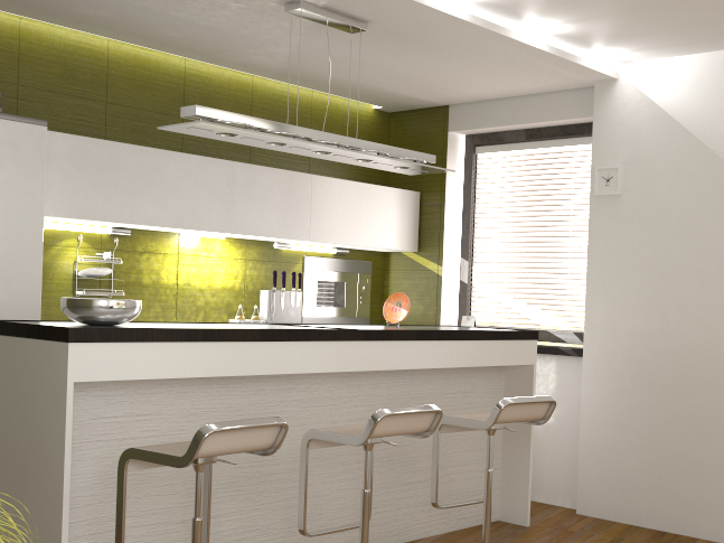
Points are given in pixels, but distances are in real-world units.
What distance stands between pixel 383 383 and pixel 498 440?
1081mm

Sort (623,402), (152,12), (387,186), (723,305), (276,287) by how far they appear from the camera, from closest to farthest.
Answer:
(152,12), (723,305), (623,402), (276,287), (387,186)

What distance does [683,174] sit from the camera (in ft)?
18.5

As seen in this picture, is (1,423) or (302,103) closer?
(1,423)

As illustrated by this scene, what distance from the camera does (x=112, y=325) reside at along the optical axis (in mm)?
4010

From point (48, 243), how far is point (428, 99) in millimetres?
2751

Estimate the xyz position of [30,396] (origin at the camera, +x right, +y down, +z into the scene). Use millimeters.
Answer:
(-1233, 469, 3755)

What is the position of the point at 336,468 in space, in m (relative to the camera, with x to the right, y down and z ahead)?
(-0.13, 0.96, 4.82)

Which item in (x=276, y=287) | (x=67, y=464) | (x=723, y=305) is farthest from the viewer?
(x=276, y=287)

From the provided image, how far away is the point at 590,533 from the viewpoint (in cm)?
551

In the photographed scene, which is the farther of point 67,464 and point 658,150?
point 658,150

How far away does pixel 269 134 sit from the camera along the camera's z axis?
4464 millimetres

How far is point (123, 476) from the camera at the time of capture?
11.2 ft

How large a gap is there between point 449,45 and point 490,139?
1.65 metres

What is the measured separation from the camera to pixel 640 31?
5.26 m

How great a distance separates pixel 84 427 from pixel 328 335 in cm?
115

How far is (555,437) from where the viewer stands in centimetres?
629

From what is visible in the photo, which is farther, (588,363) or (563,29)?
(588,363)

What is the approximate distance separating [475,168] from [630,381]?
80.8 inches

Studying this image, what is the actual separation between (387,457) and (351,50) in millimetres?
2274

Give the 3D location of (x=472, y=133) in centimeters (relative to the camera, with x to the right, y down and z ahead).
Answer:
(79, -98, 707)

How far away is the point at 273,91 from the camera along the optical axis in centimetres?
663

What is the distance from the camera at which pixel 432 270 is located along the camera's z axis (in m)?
7.08
